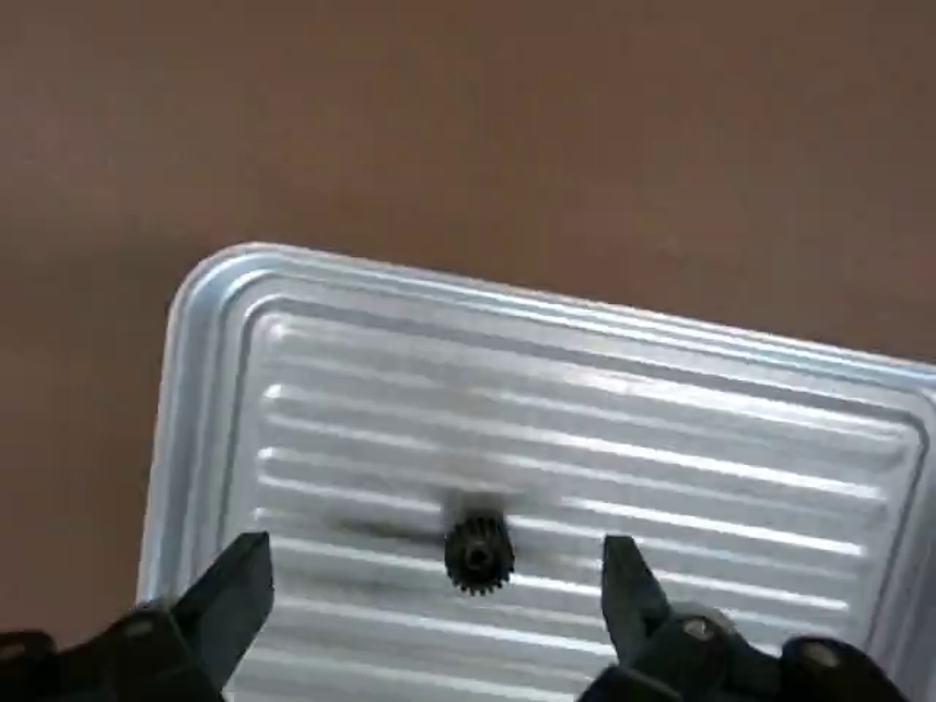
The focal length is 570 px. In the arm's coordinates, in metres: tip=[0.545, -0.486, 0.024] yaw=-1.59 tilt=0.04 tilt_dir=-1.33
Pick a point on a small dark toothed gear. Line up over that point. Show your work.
Small dark toothed gear: at (478, 552)
Going straight down, the gripper lands at: (442, 507)
Offset right in the image ≈ 0.011 m
Offset up in the image ≈ -0.012 m
Image right, in the arm's axes = (cos(yaw), sin(yaw)) = (cos(-1.59), sin(-1.59)) = (-0.019, -1.000)
Image up, in the arm's axes = (-sin(yaw), cos(yaw)) = (1.000, -0.019)
Move = offset right × image right + offset up × image up = 0.011 × (-0.019, -1.000) + (-0.012) × (1.000, -0.019) = (-0.012, -0.011) m
New position = tip + move = (0.545, -0.486) + (-0.012, -0.011) = (0.533, -0.497) m
Distance to move = √((-0.012)² + (-0.011)²) = 0.016 m
Already lined up (within 0.02 m)? 0.016 < 0.02, so yes
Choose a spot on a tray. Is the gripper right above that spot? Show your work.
Tray: at (345, 398)
Going straight down, the gripper lands at: (442, 507)
Offset right in the image ≈ -0.030 m
Offset up in the image ≈ 0.035 m
Image right, in the arm's axes = (cos(yaw), sin(yaw)) = (cos(-1.59), sin(-1.59)) = (-0.019, -1.000)
Image up, in the arm's axes = (-sin(yaw), cos(yaw)) = (1.000, -0.019)
Move = offset right × image right + offset up × image up = -0.030 × (-0.019, -1.000) + 0.035 × (1.000, -0.019) = (0.036, 0.029) m
New position = tip + move = (0.545, -0.486) + (0.036, 0.029) = (0.581, -0.457) m
Distance to move = √(0.036² + 0.029²) = 0.046 m
Lined up (within 0.02 m)? 0.046 ≥ 0.02, so no
